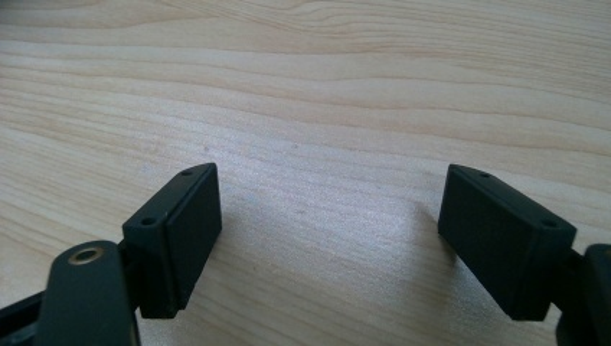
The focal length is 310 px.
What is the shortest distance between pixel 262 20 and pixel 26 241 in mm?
127

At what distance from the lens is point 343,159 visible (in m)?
0.113

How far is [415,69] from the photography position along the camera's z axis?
5.28 inches

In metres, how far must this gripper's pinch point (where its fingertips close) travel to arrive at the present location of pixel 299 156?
0.018

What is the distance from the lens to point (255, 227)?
101mm

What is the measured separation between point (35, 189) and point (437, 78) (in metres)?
0.159

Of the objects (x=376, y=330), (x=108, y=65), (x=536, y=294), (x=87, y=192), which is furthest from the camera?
(x=108, y=65)

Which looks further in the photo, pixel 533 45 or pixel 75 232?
pixel 533 45

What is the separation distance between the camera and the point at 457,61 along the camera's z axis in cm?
13.7

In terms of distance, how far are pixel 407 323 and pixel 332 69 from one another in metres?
0.100

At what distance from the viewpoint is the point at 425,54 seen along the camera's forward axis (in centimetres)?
13.9

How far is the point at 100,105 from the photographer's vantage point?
12.5 cm

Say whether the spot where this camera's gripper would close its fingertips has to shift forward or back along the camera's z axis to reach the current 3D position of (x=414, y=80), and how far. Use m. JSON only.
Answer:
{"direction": "forward", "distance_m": 0.019}

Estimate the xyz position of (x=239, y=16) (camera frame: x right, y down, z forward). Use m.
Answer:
(-0.031, -0.076, 0.150)

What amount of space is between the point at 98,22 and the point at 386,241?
164 mm

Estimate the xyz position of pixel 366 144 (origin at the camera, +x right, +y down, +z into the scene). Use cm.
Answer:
(2.3, -1.1, 11.6)

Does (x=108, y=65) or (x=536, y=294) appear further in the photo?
(x=108, y=65)

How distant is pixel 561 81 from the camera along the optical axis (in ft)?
0.432

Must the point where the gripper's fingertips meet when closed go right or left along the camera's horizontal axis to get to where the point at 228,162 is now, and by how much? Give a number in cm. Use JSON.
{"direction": "left", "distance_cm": 3.6}

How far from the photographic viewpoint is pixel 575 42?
14.3 cm

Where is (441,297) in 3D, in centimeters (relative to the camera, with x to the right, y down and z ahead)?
(4.0, 3.6, 9.1)

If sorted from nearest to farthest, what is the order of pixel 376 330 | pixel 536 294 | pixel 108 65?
pixel 536 294 < pixel 376 330 < pixel 108 65

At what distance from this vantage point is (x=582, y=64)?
13.7cm

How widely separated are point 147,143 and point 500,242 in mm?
116

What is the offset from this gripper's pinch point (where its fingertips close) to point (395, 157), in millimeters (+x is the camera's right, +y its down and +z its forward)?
(24, -14, 1)

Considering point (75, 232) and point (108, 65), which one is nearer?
point (75, 232)

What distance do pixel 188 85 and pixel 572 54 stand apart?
6.71 inches
